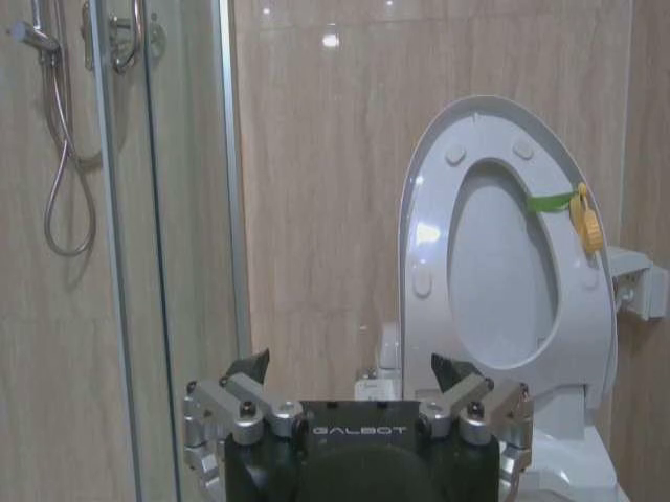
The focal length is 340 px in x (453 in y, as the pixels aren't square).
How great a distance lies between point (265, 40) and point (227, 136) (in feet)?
0.705

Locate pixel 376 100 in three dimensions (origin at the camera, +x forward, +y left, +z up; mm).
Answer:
(876, -92, 304)

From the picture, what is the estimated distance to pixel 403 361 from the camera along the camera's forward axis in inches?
23.38

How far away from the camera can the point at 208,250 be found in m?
0.839

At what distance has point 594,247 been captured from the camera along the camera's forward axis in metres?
0.553

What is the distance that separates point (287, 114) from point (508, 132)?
0.534 meters

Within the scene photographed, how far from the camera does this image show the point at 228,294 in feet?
2.933

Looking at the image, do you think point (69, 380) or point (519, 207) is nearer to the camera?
point (519, 207)

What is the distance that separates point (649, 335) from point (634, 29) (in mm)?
562

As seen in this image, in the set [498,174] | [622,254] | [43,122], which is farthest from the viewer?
[43,122]

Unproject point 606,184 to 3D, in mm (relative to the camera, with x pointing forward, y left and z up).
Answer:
(873, -688, 143)

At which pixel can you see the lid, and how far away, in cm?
[496,271], 64.1 cm

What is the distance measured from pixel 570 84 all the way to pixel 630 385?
60.2 cm

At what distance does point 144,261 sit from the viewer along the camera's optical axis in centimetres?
55.0

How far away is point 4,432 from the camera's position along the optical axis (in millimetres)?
958

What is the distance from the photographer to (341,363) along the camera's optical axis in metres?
0.932

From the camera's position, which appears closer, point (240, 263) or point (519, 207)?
point (519, 207)

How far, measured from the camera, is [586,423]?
0.613 metres
